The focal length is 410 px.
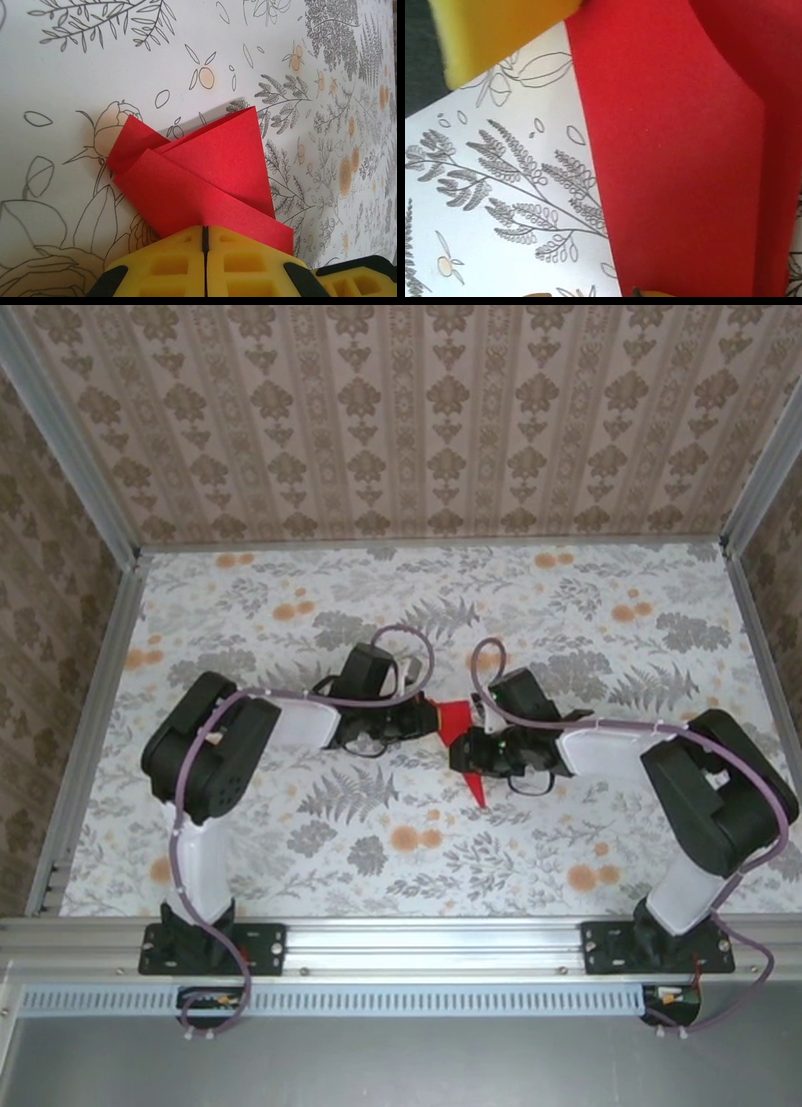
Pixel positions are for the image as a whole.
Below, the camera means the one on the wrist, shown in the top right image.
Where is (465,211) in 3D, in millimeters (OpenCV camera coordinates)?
(-48, 22, 139)

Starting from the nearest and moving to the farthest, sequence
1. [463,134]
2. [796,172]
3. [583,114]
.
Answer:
[796,172] < [583,114] < [463,134]

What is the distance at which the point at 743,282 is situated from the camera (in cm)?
8.4

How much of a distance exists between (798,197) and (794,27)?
0.105 feet

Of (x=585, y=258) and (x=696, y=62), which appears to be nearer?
(x=696, y=62)

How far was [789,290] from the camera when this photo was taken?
0.082 metres

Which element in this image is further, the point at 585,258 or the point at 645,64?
the point at 585,258

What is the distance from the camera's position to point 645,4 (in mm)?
88

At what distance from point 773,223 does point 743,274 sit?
0.013 m

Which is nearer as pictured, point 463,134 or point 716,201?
point 716,201

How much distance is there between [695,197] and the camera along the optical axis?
0.286 feet

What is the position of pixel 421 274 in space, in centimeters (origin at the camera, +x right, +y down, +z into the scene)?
(-7.3, 5.1, 15.9)

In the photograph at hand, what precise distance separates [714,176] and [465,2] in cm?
5.8

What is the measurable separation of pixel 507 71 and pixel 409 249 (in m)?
0.092

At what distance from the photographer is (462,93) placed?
133 millimetres

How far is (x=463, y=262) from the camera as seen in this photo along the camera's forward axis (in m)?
0.142

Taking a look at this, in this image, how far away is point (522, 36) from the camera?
0.082 meters

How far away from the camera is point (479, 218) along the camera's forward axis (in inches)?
5.31

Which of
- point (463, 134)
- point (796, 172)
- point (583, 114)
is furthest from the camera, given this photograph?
point (463, 134)

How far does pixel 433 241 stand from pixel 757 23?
0.134 meters

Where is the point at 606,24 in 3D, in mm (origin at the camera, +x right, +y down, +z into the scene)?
(1, -29, 94)

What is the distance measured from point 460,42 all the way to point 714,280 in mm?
70

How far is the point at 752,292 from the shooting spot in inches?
3.30
